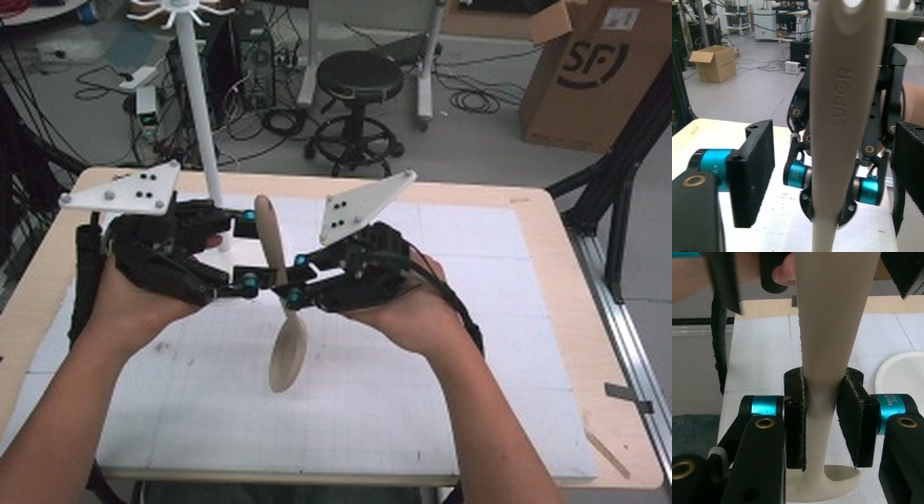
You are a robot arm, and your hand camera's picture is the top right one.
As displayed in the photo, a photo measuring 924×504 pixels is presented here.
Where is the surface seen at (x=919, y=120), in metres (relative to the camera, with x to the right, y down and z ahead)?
(0.140, -0.007, 0.253)

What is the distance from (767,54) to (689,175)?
428.4cm

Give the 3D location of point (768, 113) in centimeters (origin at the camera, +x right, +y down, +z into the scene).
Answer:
(-27.3, -11.2, 212.9)

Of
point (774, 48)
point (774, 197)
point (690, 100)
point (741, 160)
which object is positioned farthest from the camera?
point (774, 48)

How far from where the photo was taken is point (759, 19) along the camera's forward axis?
454.8 centimetres

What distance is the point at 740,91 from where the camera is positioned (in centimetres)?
261.9

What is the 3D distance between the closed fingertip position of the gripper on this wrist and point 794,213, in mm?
348

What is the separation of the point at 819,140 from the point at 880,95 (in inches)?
3.45

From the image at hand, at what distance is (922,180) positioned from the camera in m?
0.08

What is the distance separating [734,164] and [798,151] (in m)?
0.08

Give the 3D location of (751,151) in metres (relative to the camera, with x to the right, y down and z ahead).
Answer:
(-0.016, 0.009, 0.081)

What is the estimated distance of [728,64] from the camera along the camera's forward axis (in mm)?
2918

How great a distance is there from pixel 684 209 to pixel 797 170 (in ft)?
0.28

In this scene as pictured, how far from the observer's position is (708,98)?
2427 mm

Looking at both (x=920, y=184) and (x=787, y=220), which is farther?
(x=787, y=220)

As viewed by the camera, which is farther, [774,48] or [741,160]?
[774,48]

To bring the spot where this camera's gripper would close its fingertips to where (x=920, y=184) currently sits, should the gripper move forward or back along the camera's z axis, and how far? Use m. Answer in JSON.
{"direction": "back", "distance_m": 0.028}

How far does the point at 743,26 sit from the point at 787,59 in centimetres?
160.6

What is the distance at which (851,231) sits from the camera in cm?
38.9

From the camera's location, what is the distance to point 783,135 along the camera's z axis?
668 mm

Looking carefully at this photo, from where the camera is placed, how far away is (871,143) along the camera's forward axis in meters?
0.15

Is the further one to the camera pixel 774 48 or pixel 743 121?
pixel 774 48

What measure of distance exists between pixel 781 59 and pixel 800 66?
0.69 metres

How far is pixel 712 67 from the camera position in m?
2.73

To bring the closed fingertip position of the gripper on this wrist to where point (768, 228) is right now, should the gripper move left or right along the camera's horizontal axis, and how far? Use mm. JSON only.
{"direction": "left", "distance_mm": 66}

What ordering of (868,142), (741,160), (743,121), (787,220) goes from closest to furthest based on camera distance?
(741,160), (868,142), (787,220), (743,121)

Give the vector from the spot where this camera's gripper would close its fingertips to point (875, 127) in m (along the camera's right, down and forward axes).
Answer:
(0.035, -0.005, 0.038)
